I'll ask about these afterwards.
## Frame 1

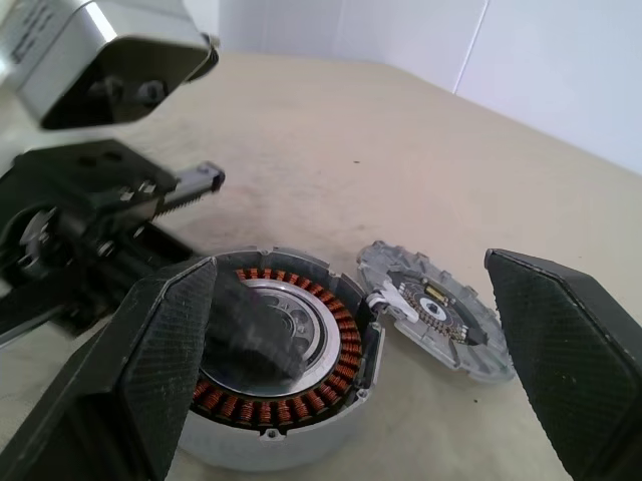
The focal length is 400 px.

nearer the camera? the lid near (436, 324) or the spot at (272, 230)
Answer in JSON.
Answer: {"value": "lid near (436, 324)"}
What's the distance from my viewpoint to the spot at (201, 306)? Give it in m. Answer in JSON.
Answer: {"value_m": 0.089}
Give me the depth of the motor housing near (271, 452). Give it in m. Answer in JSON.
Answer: {"value_m": 0.123}
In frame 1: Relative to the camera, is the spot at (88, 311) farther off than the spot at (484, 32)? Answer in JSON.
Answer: {"value": false}
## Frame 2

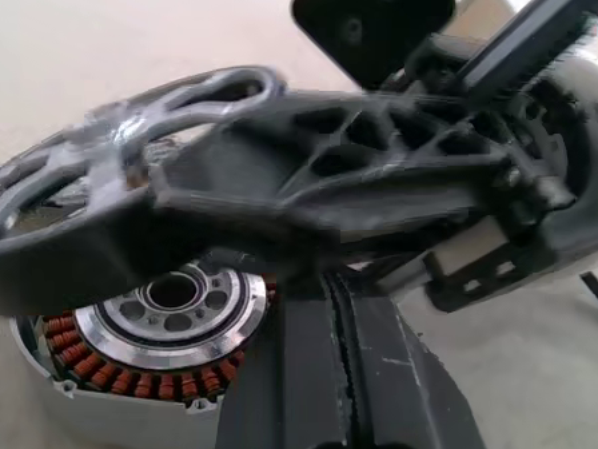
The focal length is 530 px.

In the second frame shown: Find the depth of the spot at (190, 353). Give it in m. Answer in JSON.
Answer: {"value_m": 0.144}
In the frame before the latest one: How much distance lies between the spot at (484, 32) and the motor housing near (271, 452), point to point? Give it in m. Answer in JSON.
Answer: {"value_m": 0.757}
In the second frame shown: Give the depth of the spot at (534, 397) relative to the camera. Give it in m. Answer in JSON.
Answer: {"value_m": 0.183}
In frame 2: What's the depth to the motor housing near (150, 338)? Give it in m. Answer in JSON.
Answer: {"value_m": 0.145}
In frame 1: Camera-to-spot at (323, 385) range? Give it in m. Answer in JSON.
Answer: {"value_m": 0.137}
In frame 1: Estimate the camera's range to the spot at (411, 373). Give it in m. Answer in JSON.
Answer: {"value_m": 0.182}
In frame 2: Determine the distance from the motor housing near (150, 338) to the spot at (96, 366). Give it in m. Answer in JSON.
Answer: {"value_m": 0.016}
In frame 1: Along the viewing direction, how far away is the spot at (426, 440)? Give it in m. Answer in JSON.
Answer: {"value_m": 0.155}
